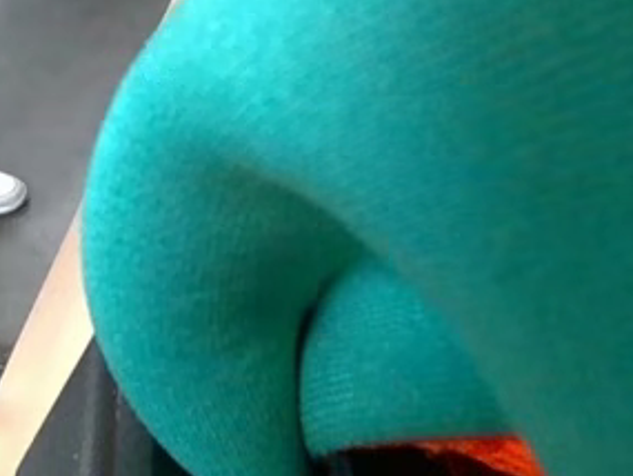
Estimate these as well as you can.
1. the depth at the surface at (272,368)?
About 0.061 meters
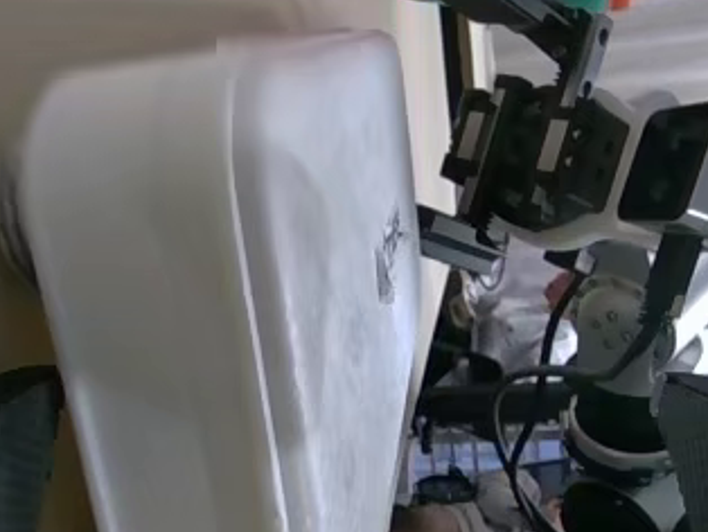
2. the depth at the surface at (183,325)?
About 0.083 meters
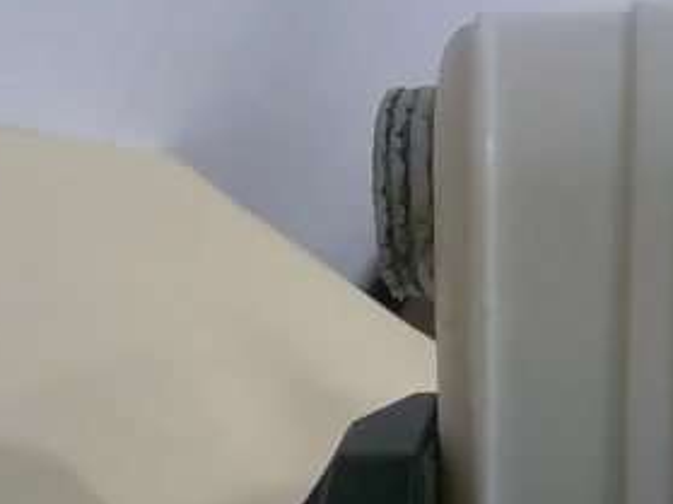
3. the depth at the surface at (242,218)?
About 0.742 meters
